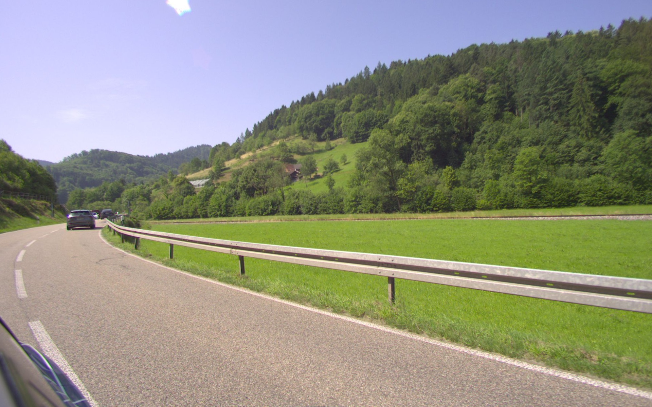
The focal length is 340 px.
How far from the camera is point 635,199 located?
218 ft

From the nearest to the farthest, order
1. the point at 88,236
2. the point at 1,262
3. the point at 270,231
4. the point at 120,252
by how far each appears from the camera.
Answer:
the point at 1,262, the point at 120,252, the point at 88,236, the point at 270,231

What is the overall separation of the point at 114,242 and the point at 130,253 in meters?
5.51

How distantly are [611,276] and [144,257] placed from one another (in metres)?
20.2

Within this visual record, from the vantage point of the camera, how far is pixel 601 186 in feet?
229

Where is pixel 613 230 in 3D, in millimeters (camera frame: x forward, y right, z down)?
(29291, 25282, 2369)

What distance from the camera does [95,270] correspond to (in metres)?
8.93

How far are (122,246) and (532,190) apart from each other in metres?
82.8

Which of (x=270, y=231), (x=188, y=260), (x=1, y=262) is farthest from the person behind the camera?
(x=270, y=231)

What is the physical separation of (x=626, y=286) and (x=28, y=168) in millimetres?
85480

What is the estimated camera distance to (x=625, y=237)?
25.4 m

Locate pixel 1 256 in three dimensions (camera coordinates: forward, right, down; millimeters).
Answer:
(12328, -11606, 1903)

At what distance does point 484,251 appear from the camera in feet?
75.9

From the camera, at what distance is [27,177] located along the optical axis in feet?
194

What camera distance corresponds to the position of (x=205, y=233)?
56.9 metres

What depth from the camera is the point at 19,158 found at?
62.0 m

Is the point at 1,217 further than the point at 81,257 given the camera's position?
Yes

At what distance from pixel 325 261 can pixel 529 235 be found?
18.5 metres

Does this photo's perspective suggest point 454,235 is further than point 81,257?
Yes

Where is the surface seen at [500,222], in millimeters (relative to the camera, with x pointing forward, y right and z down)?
(42480, 22457, 2430)

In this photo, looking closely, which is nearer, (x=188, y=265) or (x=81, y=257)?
(x=81, y=257)

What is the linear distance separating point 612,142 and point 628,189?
10489mm

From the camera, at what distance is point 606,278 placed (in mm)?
15585
